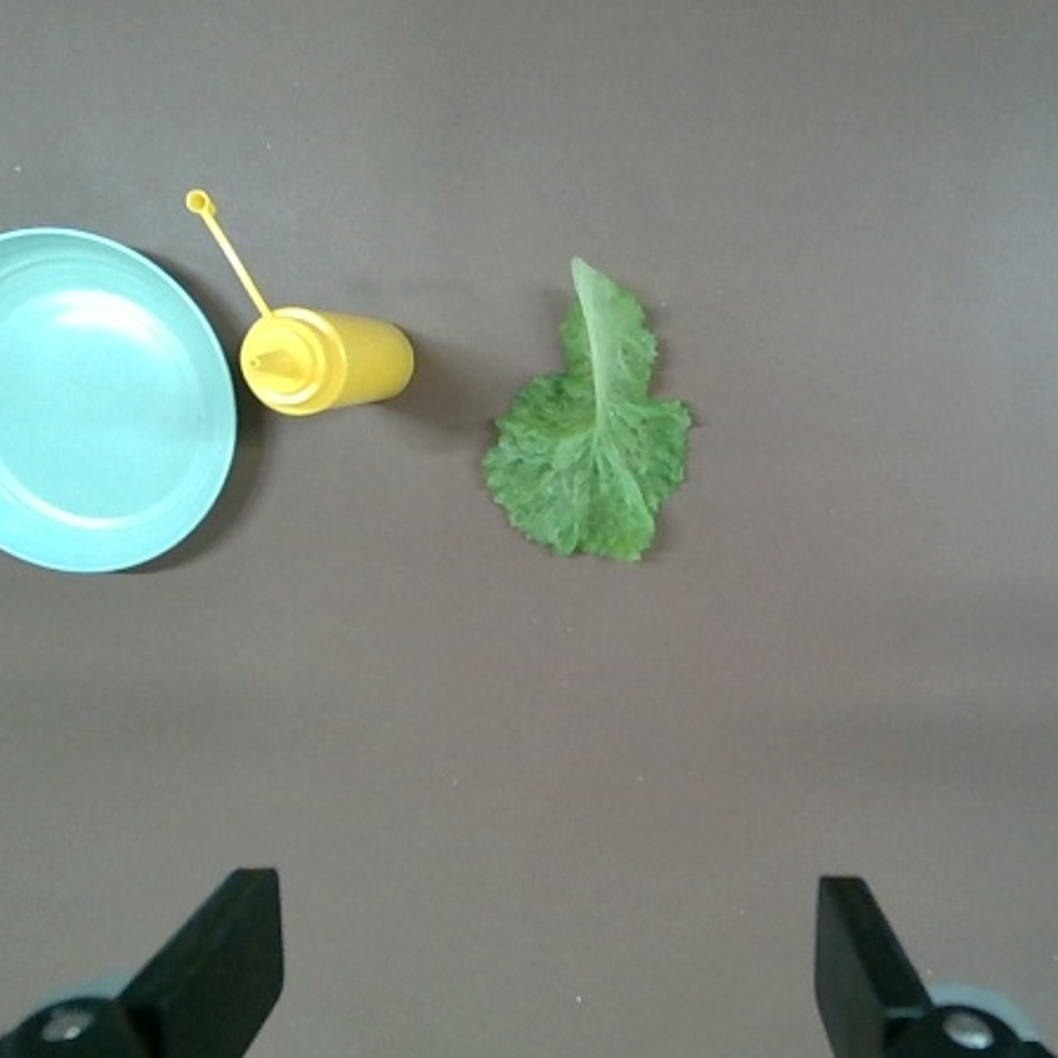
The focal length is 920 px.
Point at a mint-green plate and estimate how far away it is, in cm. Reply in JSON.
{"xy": [62, 371], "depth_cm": 54.2}
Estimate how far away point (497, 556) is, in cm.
56.8
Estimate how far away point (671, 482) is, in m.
0.55
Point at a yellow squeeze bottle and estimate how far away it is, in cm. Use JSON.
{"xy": [310, 360], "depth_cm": 39.8}
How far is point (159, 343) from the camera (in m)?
0.54
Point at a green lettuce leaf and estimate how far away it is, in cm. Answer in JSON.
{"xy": [589, 459], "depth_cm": 53.6}
